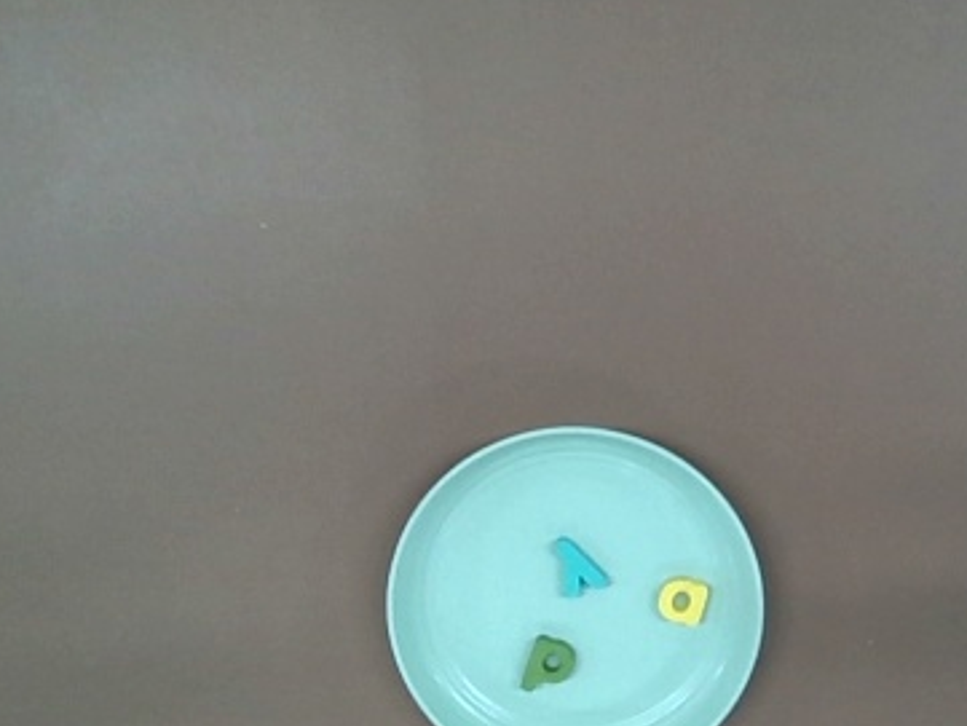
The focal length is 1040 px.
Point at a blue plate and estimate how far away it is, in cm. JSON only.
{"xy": [561, 641], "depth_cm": 56.9}
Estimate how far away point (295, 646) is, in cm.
58.0
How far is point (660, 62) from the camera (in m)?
0.52
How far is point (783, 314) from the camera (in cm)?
53.8
